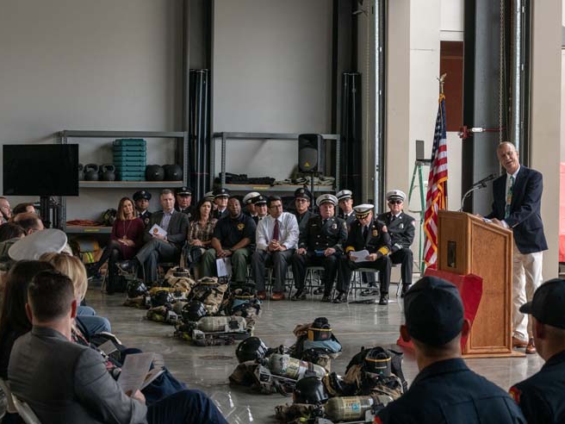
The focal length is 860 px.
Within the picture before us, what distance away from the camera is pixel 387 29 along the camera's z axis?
13.6 m

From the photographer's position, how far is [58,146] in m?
12.9

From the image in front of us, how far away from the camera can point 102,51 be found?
48.1 ft

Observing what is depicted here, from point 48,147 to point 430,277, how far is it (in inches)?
449

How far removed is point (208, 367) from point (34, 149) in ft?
24.2

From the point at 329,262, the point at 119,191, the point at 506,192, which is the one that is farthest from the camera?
the point at 119,191

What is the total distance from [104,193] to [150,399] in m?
10.5

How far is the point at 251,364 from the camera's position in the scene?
19.7 ft

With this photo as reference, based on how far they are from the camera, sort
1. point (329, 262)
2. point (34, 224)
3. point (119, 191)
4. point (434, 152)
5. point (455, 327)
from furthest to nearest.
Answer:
point (119, 191) → point (329, 262) → point (434, 152) → point (34, 224) → point (455, 327)

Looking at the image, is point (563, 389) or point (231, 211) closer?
point (563, 389)

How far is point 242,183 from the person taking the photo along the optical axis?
14.3 meters

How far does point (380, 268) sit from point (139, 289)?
3.00m

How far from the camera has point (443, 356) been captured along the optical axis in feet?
7.28

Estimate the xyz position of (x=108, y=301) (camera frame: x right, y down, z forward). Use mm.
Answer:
(-2194, 1127, 10943)

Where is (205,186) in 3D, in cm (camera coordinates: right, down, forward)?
(-130, -43, 1462)

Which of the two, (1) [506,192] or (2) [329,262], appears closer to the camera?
(1) [506,192]

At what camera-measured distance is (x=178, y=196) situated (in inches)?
522

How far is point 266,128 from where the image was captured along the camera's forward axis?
1511cm

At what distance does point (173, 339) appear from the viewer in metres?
8.10

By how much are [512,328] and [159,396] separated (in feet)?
13.5

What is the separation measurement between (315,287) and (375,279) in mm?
866

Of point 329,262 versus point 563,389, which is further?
point 329,262

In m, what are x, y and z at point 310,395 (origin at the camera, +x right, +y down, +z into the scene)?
(0.16, 1.08, 5.08)
